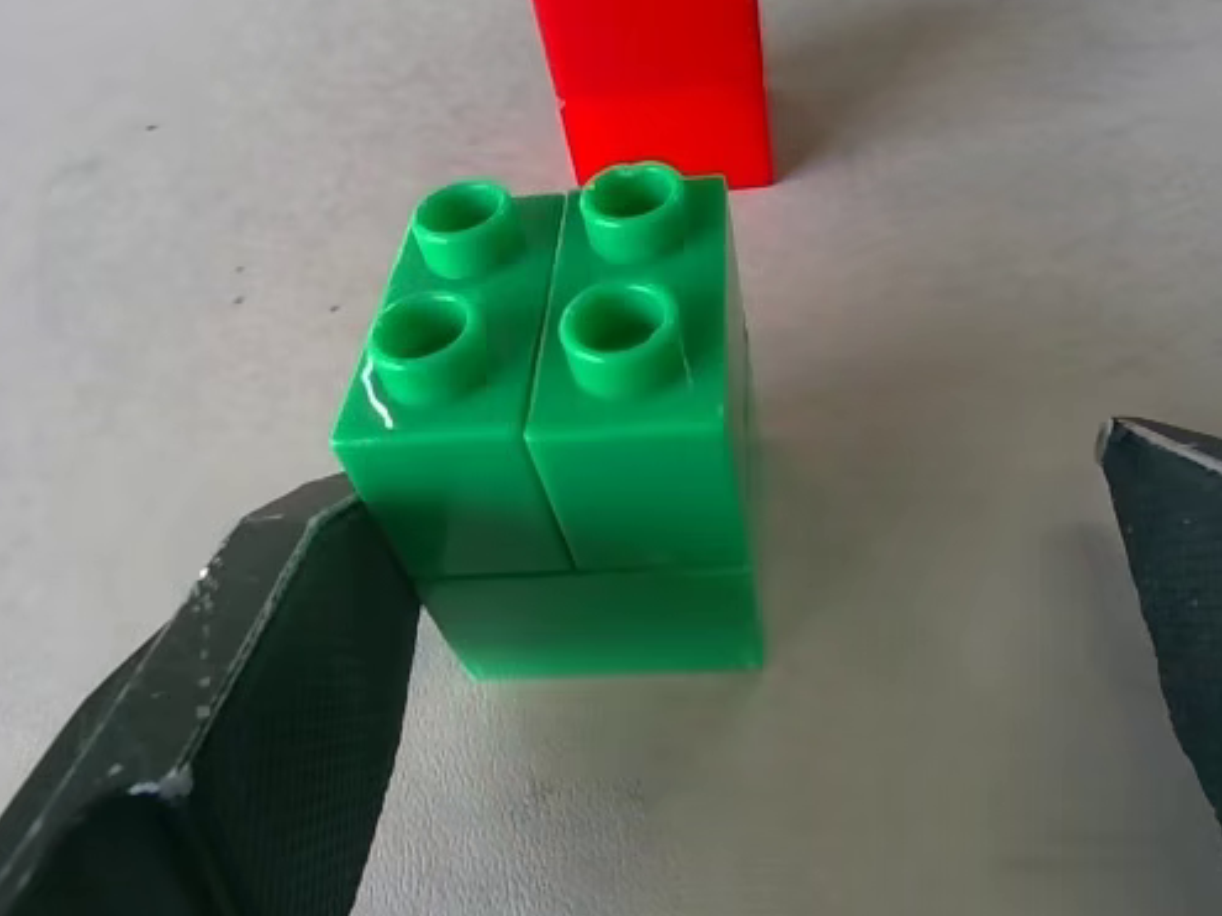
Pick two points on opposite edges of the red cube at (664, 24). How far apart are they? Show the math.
True span: about 2.9 cm
Opposite edges: (543, 35), (759, 16)
Apparent span = sqrt((759 - 543)^2 + (35 - 16)^2) = 217 px
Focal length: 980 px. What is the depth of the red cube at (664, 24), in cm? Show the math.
Depth = focal length * true span / apparent span = 980 * 2.9 / 217 = 13.1 cm
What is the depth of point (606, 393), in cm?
7.5
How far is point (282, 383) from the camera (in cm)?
13.7
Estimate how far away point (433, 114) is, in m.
0.18
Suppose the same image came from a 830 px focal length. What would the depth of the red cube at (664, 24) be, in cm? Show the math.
Depth = focal length * true span / apparent span = 830 * 2.9 / 217 = 11.1 cm
